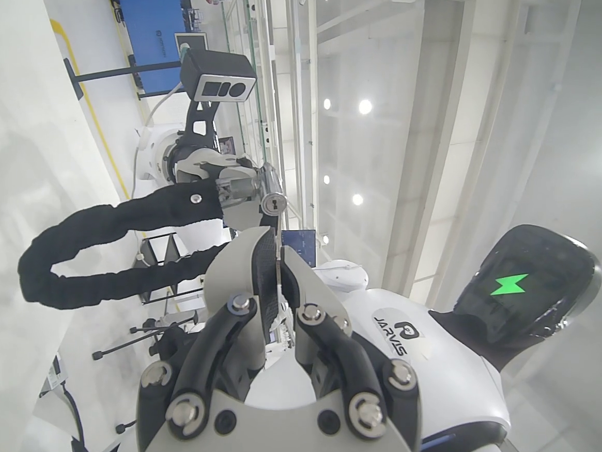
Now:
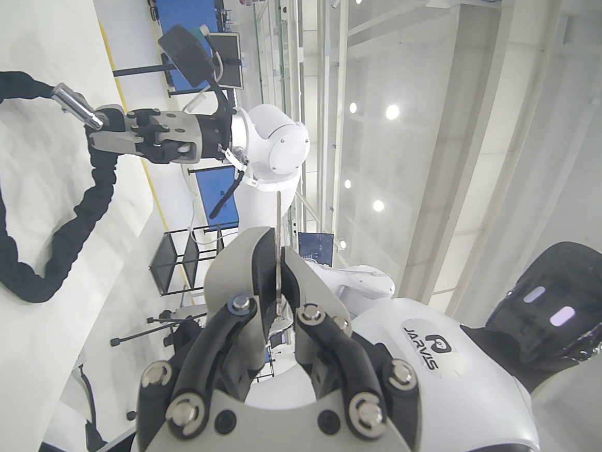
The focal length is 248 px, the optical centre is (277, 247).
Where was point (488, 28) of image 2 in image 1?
[452, 21]
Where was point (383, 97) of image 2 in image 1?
[355, 92]
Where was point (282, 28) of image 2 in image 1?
[252, 26]
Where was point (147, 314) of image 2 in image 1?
[129, 324]
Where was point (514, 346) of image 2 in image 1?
[482, 327]
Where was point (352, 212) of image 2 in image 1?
[332, 207]
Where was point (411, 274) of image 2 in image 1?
[392, 264]
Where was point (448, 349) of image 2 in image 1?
[416, 334]
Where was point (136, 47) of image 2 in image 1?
[101, 51]
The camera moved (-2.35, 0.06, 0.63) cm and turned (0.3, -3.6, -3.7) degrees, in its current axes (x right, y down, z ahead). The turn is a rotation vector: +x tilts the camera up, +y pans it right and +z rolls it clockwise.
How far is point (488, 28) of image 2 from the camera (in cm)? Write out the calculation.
Same point in image 1: (452, 21)
Lens distortion: too large to triangulate
Estimated depth ≈ 351.8 cm
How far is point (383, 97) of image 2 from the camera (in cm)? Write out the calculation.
Same point in image 1: (355, 92)
Lens distortion: small
Without the rotation = (355, 92) rotated by (-0.3, 3.6, 3.7) degrees = (382, 96)
Shift in x = 382 - 383 = -1 px, too small to triangulate
Estimated depth ≈ 440.1 cm
